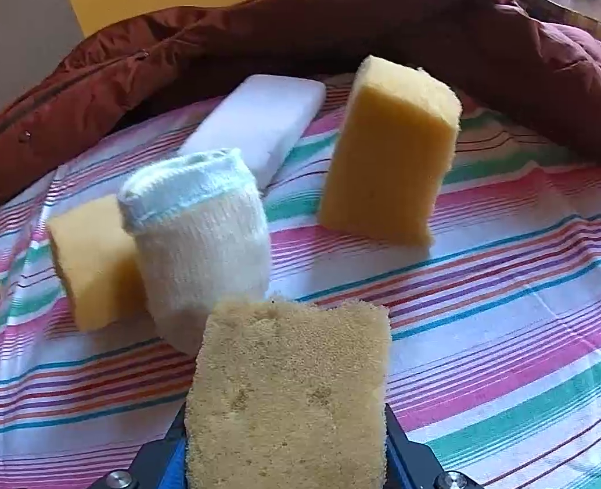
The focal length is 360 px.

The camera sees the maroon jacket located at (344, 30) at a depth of 22.7 centimeters.
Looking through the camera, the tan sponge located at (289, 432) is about 8.3 centimeters away.
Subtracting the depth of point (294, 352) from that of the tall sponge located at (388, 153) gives 3.5 centimeters.
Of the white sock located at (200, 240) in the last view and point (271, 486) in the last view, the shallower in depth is point (271, 486) in the last view.
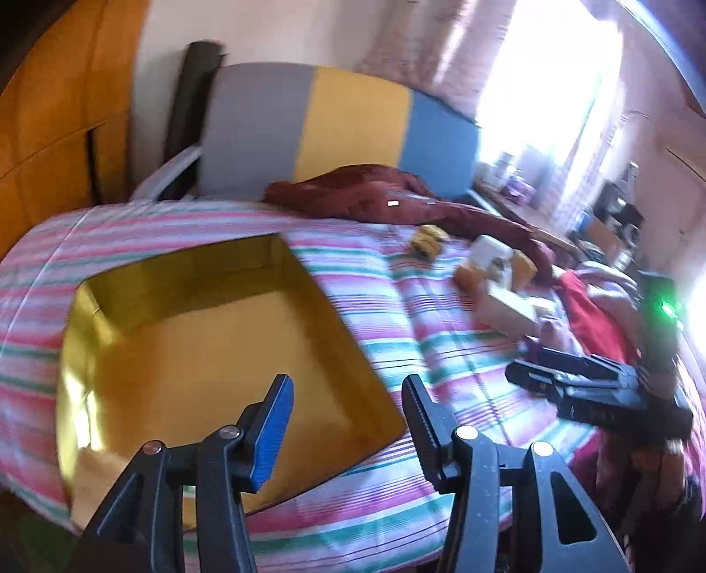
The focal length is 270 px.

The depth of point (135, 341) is 22.8 centimeters.
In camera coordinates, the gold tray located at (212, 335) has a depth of 26.1 centimeters.
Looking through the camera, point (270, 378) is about 24.5 centimeters away.
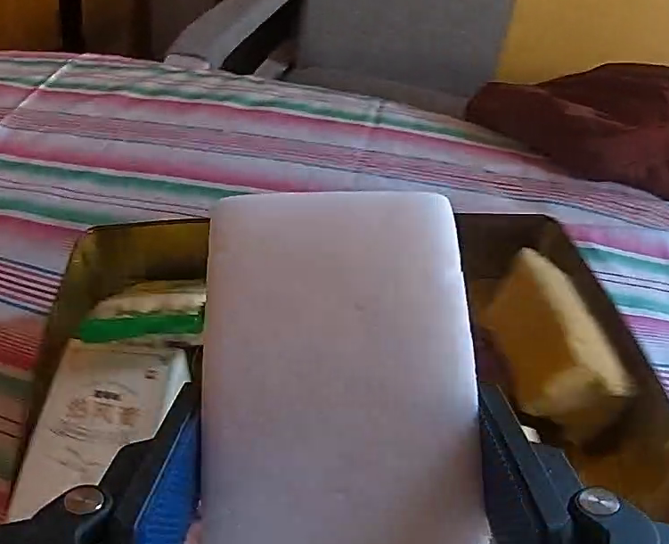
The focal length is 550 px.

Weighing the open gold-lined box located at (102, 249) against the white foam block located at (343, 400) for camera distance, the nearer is the white foam block.
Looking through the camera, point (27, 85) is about 46.3 centimeters away.
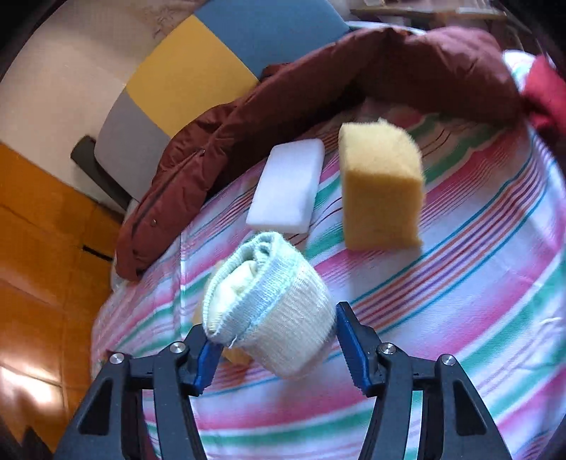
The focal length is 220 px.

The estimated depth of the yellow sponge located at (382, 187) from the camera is 9.1 centimeters.
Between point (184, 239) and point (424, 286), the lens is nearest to point (424, 286).
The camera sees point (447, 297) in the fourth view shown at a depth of 10.7 centimeters.
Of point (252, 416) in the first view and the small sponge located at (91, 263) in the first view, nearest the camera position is point (252, 416) in the first view.
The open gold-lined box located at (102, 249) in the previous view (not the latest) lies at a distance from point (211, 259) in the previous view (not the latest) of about 18.1 centimeters.
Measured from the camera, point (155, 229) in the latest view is 27.8 centimeters away.
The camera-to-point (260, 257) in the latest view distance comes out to 9.0 centimeters.
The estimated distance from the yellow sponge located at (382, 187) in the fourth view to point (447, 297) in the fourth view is 8.6 centimeters.
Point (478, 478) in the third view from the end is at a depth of 5.4 centimeters.
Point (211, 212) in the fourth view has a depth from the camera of 28.2 centimeters.
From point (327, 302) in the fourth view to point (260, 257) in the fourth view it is 3.9 centimeters.
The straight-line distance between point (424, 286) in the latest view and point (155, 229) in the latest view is 32.5 centimeters.
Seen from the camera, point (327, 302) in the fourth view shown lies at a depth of 10.1 centimeters.
